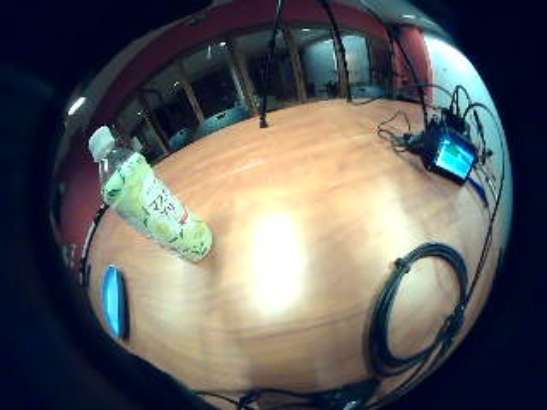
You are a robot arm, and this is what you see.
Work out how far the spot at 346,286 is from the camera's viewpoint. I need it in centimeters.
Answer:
10.2 centimeters
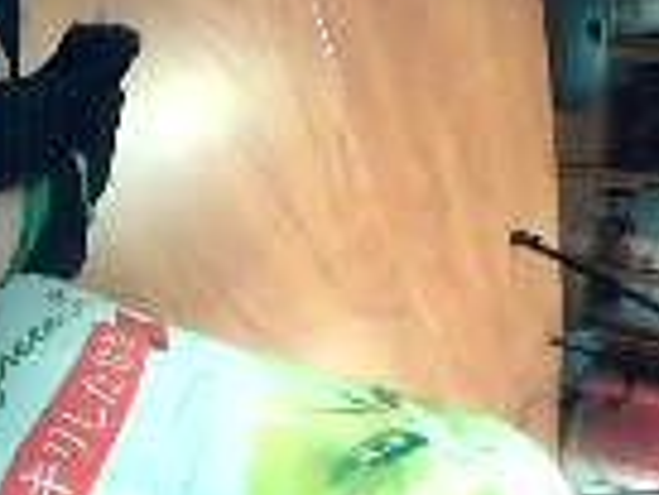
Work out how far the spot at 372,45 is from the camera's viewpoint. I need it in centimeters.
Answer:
33.4 centimeters
